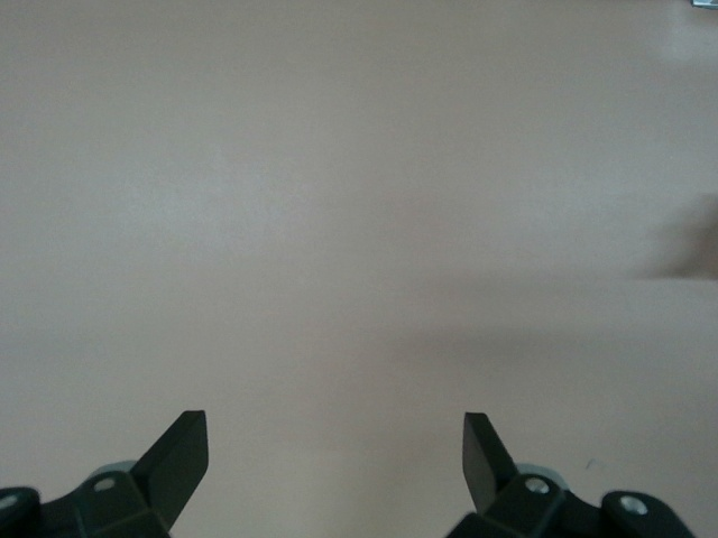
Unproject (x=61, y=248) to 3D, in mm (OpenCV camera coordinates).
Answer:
(-412, -35, 590)

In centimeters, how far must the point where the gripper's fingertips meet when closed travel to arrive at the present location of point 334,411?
46.9

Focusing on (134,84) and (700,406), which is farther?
(700,406)

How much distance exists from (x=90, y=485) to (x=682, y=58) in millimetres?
774

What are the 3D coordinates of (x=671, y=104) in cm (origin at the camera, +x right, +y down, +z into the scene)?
(42.3, -23.2, 59.0)

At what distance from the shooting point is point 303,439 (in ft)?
2.02

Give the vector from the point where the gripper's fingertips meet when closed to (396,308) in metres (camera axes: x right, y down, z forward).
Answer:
(0.057, -0.014, 0.440)

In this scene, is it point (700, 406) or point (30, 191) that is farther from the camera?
point (700, 406)

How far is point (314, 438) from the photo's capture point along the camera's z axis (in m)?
0.62

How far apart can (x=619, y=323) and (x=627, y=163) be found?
0.22 m

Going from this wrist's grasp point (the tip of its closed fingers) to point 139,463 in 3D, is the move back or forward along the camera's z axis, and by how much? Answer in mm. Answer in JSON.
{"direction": "back", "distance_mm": 47}

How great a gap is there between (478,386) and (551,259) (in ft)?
0.67

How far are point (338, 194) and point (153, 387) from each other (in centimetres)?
37.4

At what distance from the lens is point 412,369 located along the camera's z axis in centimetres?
61.1

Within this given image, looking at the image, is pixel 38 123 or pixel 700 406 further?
pixel 700 406

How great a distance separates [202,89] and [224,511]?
0.59 meters

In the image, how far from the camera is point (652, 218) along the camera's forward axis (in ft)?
1.97

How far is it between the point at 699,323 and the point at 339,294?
51.3 cm

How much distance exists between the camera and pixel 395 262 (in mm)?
599

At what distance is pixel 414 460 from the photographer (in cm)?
62.0

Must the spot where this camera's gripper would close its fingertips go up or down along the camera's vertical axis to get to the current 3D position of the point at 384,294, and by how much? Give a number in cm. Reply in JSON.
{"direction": "up", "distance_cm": 3.4}

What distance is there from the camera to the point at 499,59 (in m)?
0.58

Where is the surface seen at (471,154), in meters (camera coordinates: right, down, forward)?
(0.149, -0.163, 0.590)

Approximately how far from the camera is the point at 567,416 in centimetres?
61.9

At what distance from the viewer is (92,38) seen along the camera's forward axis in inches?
22.47
